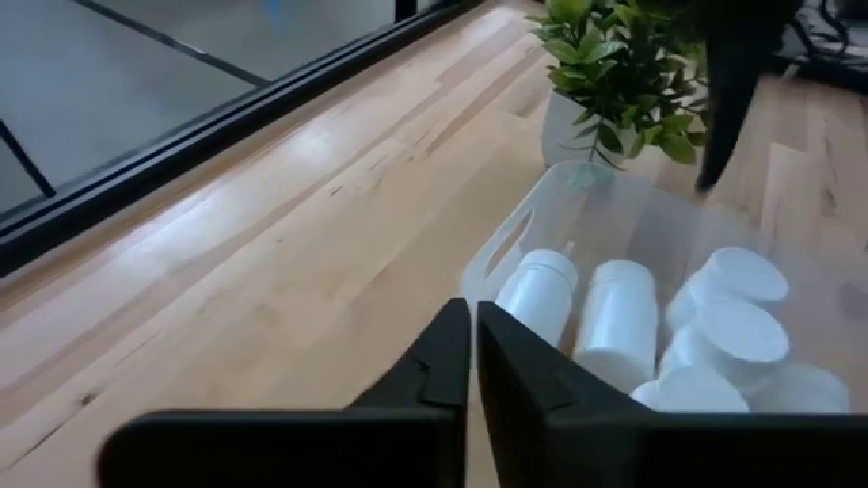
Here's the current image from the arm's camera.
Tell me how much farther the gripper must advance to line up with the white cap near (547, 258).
5.8 inches
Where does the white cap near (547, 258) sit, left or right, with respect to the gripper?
Right
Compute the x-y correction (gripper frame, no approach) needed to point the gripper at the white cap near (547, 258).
Right by 2.1 inches, down by 1.5 inches
